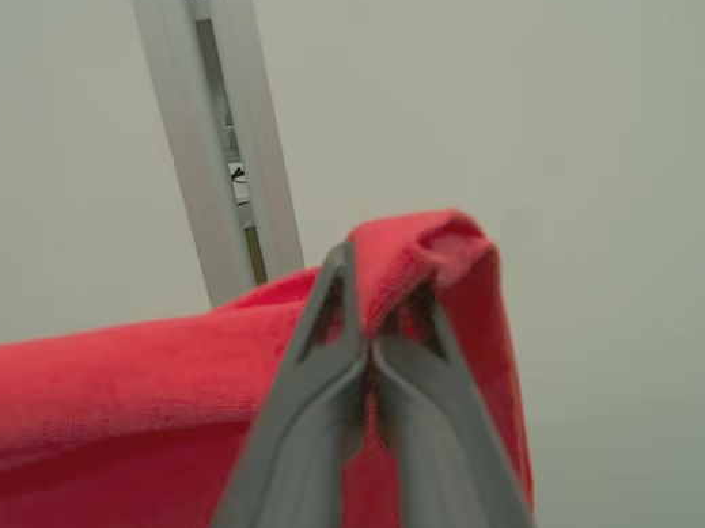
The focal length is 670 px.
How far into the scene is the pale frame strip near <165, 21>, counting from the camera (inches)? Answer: Around 18.3 in.
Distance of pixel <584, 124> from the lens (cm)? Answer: The depth is 48.1 cm.
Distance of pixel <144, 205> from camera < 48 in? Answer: yes
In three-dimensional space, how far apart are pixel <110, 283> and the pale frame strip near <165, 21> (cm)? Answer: The distance is about 20.6 cm.
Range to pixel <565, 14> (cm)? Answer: 45.7 cm or so.
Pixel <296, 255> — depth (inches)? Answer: Estimated at 20.3 in.
